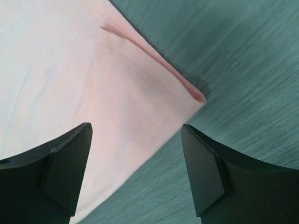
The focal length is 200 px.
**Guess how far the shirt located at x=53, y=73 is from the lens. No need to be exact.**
That's 11 inches.

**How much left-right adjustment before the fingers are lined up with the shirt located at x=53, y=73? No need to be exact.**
Roughly 5 inches to the left.

